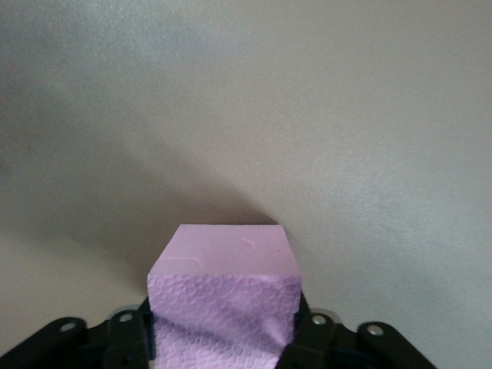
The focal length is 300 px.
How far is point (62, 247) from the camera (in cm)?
17.6
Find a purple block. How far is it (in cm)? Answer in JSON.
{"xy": [224, 282], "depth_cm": 11.7}
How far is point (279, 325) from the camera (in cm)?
12.2
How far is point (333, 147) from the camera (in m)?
0.169
